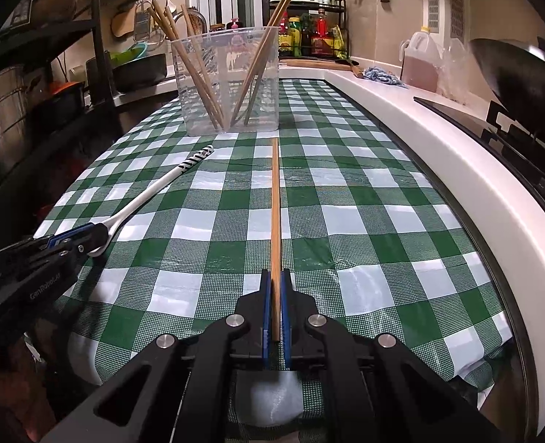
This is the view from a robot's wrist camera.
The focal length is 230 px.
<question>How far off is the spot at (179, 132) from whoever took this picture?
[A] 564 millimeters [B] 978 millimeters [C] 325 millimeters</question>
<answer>[C]</answer>
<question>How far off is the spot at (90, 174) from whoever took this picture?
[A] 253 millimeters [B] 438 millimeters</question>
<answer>[A]</answer>
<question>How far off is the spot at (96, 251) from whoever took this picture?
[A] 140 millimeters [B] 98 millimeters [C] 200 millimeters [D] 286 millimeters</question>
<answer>[A]</answer>
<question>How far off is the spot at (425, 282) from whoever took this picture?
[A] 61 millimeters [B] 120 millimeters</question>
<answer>[B]</answer>
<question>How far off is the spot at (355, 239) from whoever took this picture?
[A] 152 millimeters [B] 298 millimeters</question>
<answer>[A]</answer>
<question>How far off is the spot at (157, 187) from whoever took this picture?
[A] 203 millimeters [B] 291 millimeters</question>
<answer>[A]</answer>
